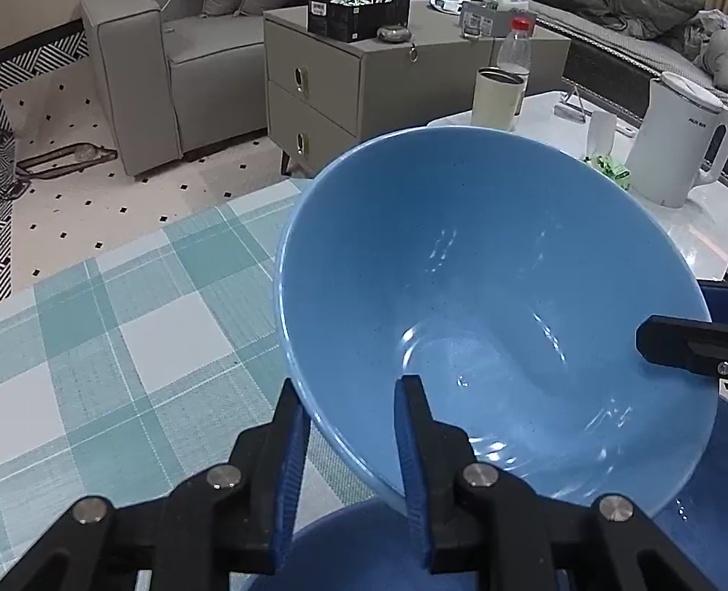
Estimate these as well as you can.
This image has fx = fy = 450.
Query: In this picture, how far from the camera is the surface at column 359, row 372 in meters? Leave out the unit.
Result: 0.164
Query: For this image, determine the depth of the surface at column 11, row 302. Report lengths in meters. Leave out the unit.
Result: 0.341
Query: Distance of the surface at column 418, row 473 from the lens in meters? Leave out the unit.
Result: 0.086
